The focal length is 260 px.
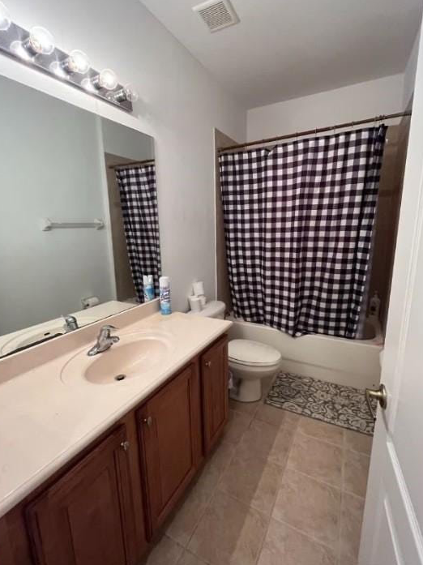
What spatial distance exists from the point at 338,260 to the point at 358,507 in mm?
1491

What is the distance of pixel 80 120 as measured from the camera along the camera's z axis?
1154mm

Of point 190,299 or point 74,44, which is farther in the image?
point 190,299

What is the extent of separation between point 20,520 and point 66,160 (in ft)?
4.01

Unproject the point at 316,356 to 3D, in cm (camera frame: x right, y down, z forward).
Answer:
(89, 62, 218)

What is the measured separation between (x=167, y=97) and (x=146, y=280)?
45.3 inches

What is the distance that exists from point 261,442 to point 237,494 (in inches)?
14.6

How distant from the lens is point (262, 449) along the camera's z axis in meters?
1.59

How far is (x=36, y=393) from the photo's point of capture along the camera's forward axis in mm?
855

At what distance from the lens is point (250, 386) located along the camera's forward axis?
6.50 feet

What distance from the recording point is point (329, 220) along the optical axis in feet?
6.46

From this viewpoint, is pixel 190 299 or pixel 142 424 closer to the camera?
pixel 142 424

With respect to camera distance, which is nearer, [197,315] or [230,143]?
[197,315]

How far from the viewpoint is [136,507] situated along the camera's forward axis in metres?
0.92

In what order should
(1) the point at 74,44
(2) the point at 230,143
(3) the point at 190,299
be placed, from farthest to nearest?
(2) the point at 230,143 → (3) the point at 190,299 → (1) the point at 74,44

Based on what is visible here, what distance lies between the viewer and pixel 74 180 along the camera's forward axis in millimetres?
1159

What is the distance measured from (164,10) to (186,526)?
265 centimetres

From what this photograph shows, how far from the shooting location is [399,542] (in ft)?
1.75

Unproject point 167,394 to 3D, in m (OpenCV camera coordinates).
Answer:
(-0.18, 0.45, 1.02)

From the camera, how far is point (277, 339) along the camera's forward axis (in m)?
2.31

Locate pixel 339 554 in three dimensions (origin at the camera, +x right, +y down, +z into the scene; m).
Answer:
(0.54, 1.14, 1.08)

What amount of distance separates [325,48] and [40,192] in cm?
204

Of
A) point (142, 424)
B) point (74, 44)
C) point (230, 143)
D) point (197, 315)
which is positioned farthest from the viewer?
point (230, 143)
